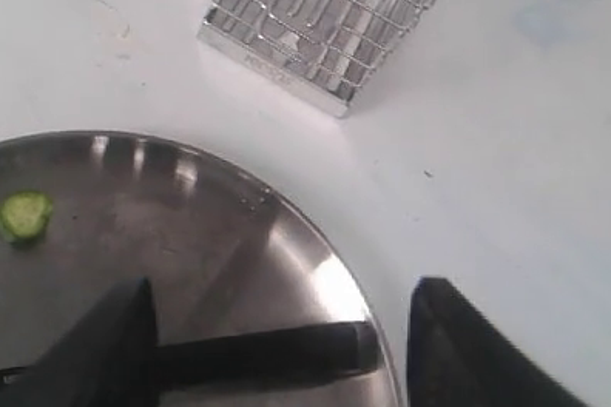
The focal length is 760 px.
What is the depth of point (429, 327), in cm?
11.8
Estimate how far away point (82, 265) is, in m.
0.33
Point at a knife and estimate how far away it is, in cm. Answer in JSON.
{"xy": [310, 355], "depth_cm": 33.2}
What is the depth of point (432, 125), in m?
0.44
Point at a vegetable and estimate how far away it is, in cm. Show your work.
Pixel: (22, 218)
Opposite edges: (23, 191), (23, 244)
Size in pixels = 244 − 191 = 53 px
Real size ≈ 2.2 cm
Depth = focal length × real size ÷ size in pixels = 760 × 2.2 ÷ 53 = 31.5 cm
